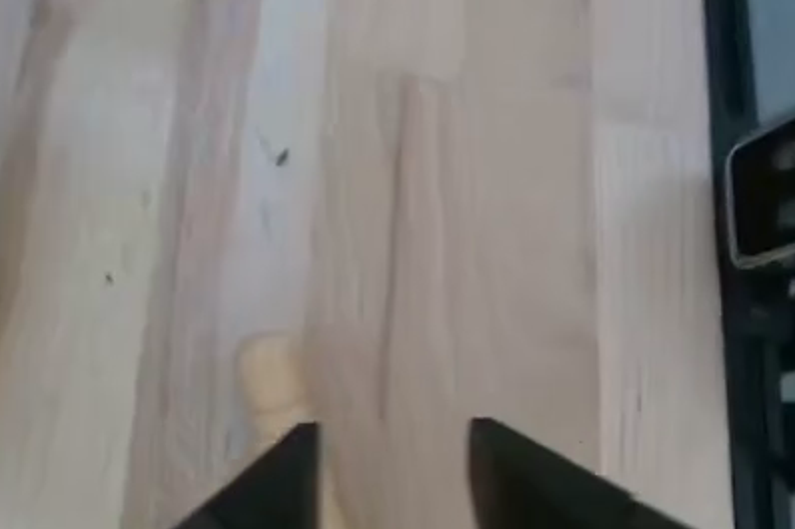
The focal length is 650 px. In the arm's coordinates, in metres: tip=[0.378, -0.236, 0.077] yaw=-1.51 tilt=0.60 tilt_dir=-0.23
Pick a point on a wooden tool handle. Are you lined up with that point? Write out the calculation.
Wooden tool handle: at (274, 380)
Where the gripper would land if lowered vertically: (314, 458)
Gap right in the image ≈ -0.012 m
Gap up in the image ≈ 0.023 m
Image right, in the arm's axes = (cos(yaw), sin(yaw)) = (cos(-1.51), sin(-1.51)) = (0.061, -0.998)
Image up, in the arm's axes = (-sin(yaw), cos(yaw)) = (0.998, 0.061)
Move = gap right × image right + gap up × image up = -0.012 × (0.061, -0.998) + 0.023 × (0.998, 0.061) = (0.022, 0.013) m
Target = tip + move = (0.378, -0.236) + (0.022, 0.013) = (0.400, -0.223) m
Distance to move = √(0.022² + 0.013²) = 0.026 m
Lined up (within 0.02 m)? 0.026 ≥ 0.02, so no
